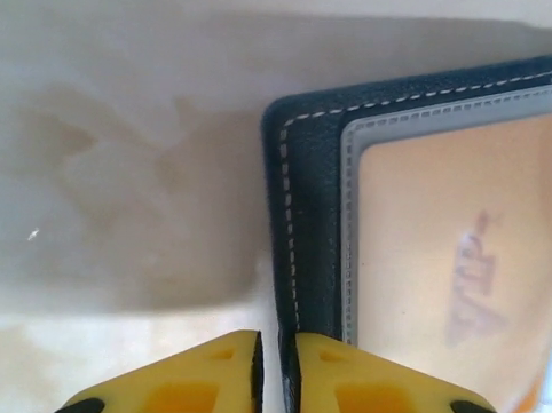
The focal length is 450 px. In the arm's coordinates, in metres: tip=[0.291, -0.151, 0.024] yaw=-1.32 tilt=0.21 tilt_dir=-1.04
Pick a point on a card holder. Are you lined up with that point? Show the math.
Card holder: at (302, 125)
Going straight down, the gripper lands at: (265, 310)
Error right in the image ≈ 0.004 m
Error up in the image ≈ 0.048 m
Image right, in the arm's axes = (cos(yaw), sin(yaw)) = (cos(-1.32), sin(-1.32)) = (0.248, -0.969)
Image up, in the arm's axes = (-sin(yaw), cos(yaw)) = (0.969, 0.248)
Move = error right · image right + error up · image up = 0.004 · (0.248, -0.969) + 0.048 · (0.969, 0.248) = (0.048, 0.008) m
New position = tip + move = (0.291, -0.151) + (0.048, 0.008) = (0.339, -0.143) m
Distance to move = √(0.048² + 0.008²) = 0.049 m
Lined up (within 0.02 m)? 0.049 ≥ 0.02, so no
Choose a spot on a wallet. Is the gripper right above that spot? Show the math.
Wallet: at (476, 191)
Going straight down, the gripper lands at: (265, 310)
Error right in the image ≈ 0.042 m
Error up in the image ≈ 0.032 m
Image right, in the arm's axes = (cos(yaw), sin(yaw)) = (cos(-1.32), sin(-1.32)) = (0.248, -0.969)
Image up, in the arm's axes = (-sin(yaw), cos(yaw)) = (0.969, 0.248)
Move = error right · image right + error up · image up = 0.042 · (0.248, -0.969) + 0.032 · (0.969, 0.248) = (0.041, -0.033) m
New position = tip + move = (0.291, -0.151) + (0.041, -0.033) = (0.332, -0.184) m
Distance to move = √(0.041² + (-0.033)²) = 0.053 m
Lined up (within 0.02 m)? 0.053 ≥ 0.02, so no
